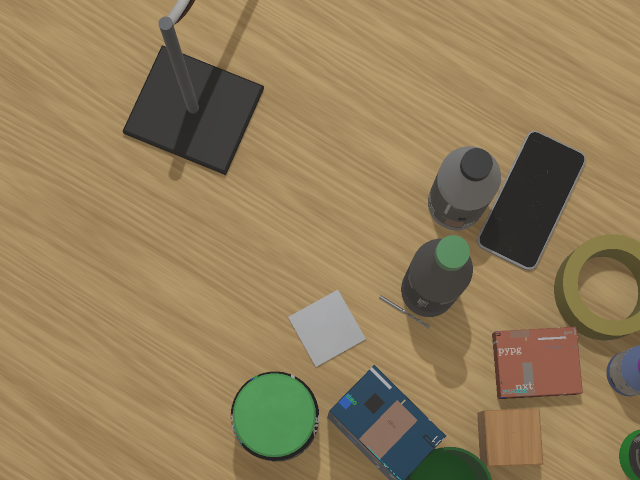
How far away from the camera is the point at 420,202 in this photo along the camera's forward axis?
133.2 cm

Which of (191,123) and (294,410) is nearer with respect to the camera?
(294,410)

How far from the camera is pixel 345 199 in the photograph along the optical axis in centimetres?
133.2

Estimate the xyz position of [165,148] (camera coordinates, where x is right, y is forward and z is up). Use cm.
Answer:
(-16.9, 132.7, 10.0)

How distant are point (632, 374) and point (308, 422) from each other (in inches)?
13.02

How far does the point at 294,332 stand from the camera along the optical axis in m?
1.304

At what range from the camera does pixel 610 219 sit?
132.9 centimetres

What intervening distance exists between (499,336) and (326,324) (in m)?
0.184

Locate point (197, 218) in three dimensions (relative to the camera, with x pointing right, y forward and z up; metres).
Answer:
(-0.134, 1.327, 0.024)

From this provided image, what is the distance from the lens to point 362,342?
130.2 centimetres

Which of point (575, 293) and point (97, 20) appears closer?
point (575, 293)

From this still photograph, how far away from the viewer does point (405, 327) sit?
4.283 ft

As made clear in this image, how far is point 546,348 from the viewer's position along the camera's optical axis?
127.5 centimetres

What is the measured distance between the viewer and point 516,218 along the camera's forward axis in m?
1.320

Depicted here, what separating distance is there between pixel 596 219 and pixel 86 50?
59.7cm

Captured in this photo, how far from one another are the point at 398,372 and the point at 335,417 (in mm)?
170

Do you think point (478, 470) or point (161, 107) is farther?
point (161, 107)
